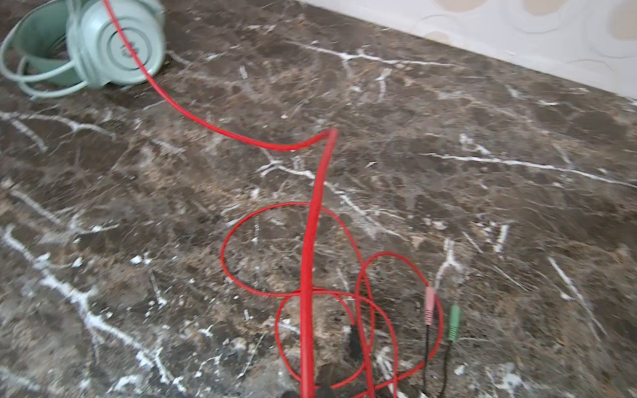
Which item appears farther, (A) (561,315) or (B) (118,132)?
(B) (118,132)

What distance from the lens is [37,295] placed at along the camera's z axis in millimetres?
327

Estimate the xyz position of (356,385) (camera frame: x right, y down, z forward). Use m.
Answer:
(0.036, 0.165, 0.301)

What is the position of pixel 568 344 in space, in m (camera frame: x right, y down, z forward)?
(0.251, 0.138, 0.329)

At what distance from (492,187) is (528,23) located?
250mm

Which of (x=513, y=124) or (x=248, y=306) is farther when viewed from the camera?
(x=513, y=124)

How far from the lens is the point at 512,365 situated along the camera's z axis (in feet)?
1.041

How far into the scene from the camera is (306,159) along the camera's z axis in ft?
1.398

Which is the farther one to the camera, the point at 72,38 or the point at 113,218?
the point at 72,38

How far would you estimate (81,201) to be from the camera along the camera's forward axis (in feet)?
1.254

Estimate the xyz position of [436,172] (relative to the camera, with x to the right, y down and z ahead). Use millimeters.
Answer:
(150, -30, 426)

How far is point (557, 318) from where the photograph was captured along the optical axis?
342 mm

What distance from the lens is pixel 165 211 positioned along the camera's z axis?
381mm

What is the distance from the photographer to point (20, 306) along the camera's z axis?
32.0 centimetres

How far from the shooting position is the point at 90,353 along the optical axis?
0.992ft

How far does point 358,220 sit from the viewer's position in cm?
38.7

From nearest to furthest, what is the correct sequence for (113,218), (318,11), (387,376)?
(387,376) → (113,218) → (318,11)

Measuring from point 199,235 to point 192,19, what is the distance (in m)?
0.377

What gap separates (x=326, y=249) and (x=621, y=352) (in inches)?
12.17

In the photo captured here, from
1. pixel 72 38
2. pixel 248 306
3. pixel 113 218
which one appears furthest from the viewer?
pixel 72 38

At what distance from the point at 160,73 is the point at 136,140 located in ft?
0.394

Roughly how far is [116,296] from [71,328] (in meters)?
0.047

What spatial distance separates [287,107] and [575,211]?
385 mm
